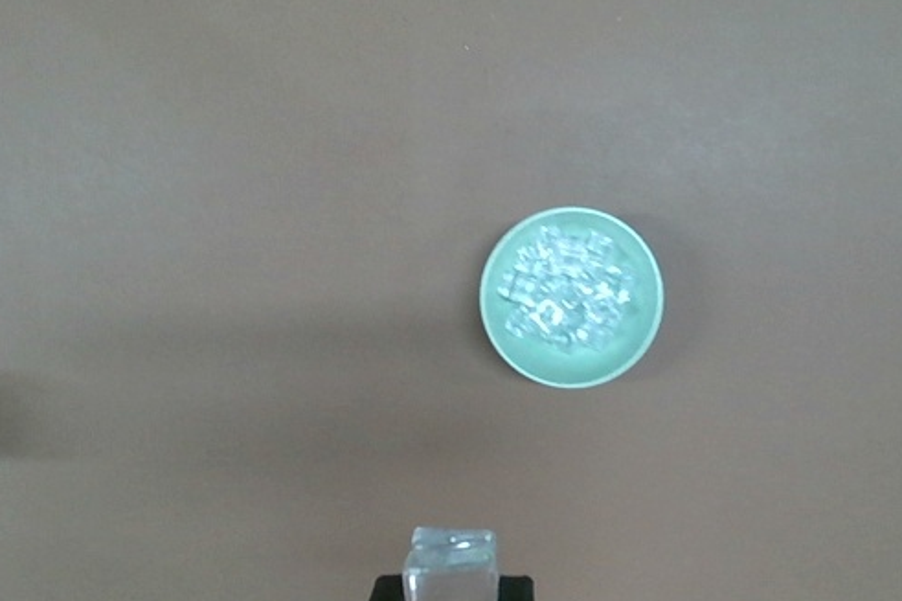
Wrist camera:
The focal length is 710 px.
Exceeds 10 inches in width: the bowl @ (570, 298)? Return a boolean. false
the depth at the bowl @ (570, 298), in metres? 0.564
